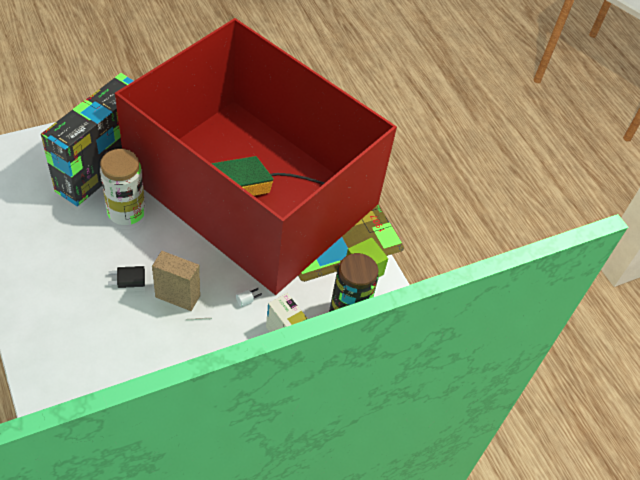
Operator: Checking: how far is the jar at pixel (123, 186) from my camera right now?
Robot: 1.49 meters.
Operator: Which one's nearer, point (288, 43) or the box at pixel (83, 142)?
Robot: The box at pixel (83, 142).
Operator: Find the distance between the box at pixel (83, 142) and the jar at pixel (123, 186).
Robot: 0.11 meters.
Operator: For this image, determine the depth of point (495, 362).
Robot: 1.14 meters.
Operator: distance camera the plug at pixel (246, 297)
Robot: 1.49 meters.
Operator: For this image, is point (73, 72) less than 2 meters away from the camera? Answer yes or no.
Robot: No.
